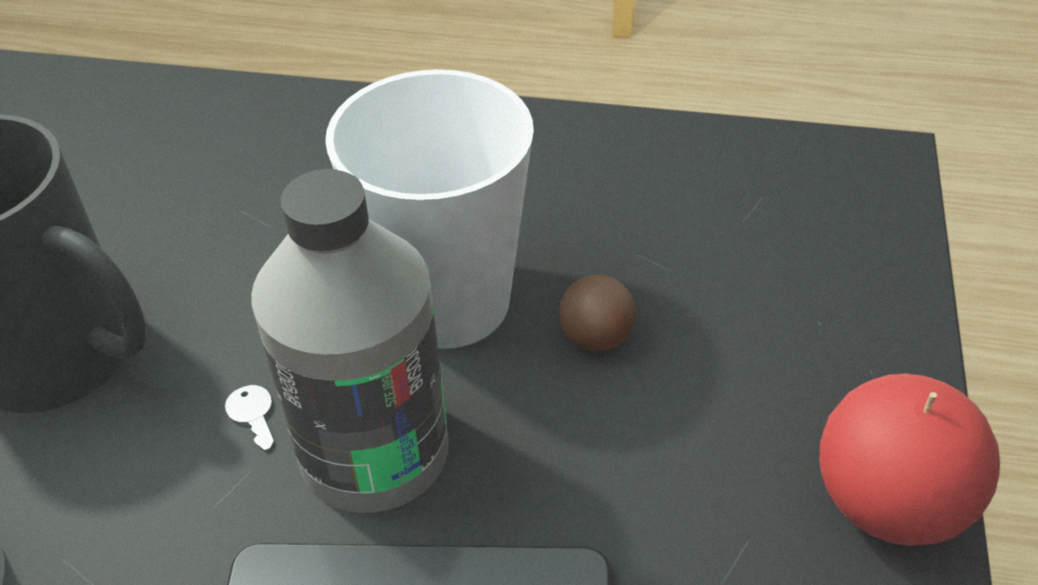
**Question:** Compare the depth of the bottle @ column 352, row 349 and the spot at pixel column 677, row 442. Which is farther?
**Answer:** The spot at pixel column 677, row 442.

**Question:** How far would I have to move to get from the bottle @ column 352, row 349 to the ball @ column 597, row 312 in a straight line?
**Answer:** 14.9 cm.

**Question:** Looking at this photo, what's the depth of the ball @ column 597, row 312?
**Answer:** 51.5 cm.

